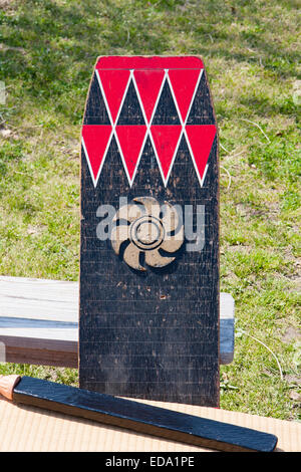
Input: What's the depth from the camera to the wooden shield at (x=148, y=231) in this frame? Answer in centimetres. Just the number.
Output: 281.2
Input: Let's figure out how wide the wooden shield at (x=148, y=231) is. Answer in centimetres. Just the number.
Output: 49.0
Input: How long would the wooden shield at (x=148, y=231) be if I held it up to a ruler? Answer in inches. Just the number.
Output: 48.0
